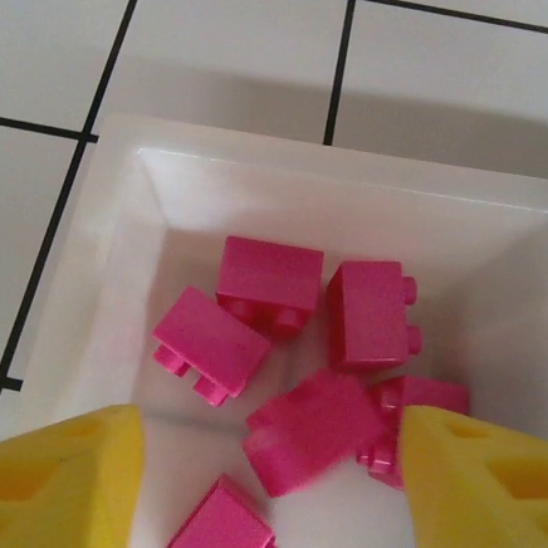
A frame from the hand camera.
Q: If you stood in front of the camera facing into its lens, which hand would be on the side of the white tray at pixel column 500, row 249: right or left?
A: left
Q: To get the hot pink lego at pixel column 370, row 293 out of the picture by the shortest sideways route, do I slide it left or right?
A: right
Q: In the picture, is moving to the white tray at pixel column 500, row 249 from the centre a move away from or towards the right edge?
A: towards
